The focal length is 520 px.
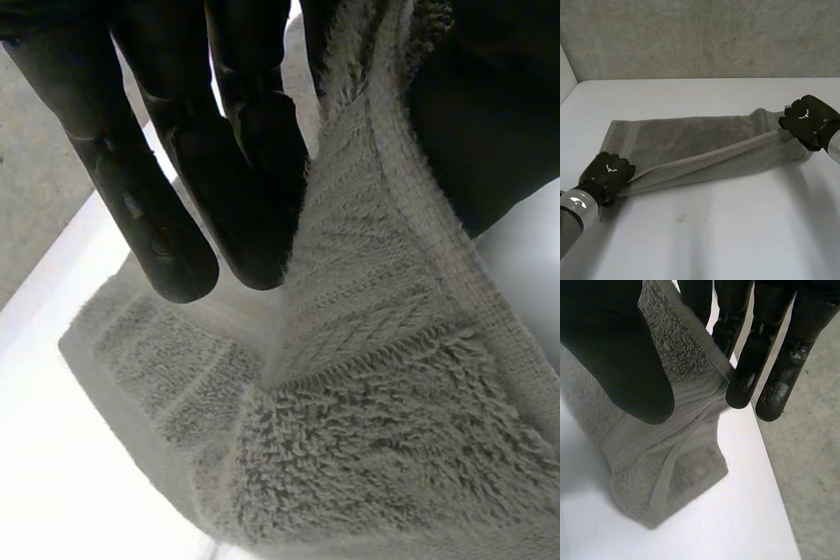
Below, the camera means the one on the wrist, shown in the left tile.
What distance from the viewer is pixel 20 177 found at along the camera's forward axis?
2.096 feet

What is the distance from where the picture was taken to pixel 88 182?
26.67 inches

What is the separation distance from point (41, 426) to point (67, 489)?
0.08 metres

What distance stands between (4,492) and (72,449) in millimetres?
71

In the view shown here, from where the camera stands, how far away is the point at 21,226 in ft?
2.13

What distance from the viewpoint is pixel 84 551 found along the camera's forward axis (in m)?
0.25

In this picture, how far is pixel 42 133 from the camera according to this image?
0.64 metres

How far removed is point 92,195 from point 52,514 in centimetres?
47.4

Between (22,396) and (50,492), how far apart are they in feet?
0.42

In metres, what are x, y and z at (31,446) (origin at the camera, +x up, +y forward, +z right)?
(-0.108, 0.341, -0.160)

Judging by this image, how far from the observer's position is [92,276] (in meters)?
0.46

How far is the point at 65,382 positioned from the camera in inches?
14.14

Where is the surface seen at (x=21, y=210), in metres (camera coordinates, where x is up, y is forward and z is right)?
(0.084, 0.647, -0.311)

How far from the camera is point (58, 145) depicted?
652mm

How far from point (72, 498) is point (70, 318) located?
17.7 centimetres

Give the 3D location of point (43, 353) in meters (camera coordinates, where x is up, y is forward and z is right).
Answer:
(-0.059, 0.426, -0.189)

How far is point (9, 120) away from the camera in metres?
0.62

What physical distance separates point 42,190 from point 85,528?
0.50 metres
